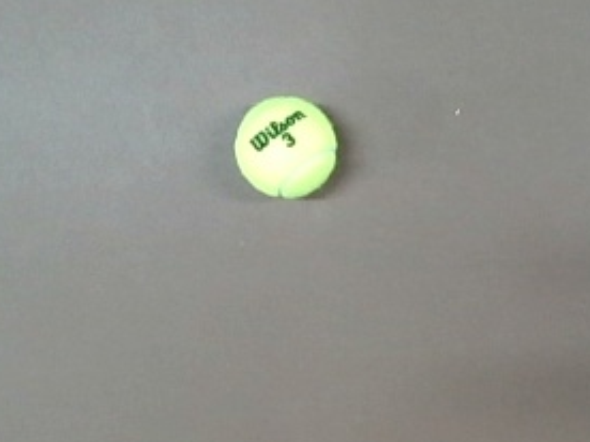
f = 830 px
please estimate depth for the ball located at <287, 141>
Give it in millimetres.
539
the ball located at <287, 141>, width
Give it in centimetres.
6.6
